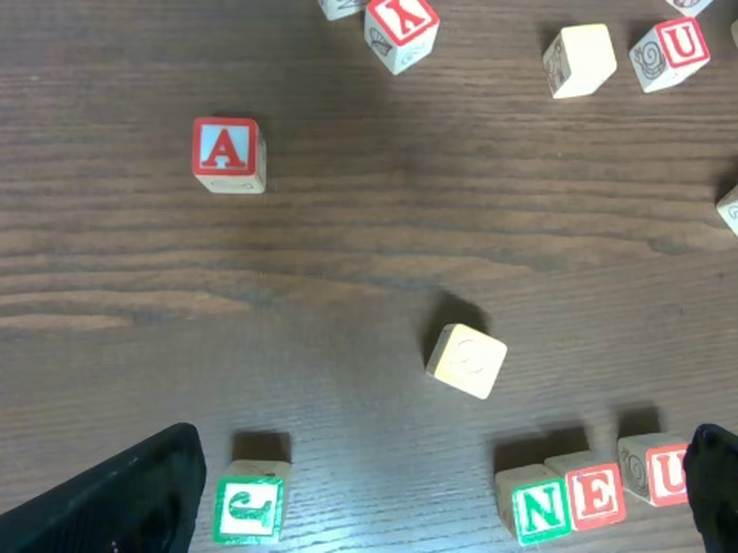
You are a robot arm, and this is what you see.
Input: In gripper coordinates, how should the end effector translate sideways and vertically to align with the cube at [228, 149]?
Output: left 4.1 inches / up 0.8 inches
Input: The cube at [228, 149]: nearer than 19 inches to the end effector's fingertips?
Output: yes
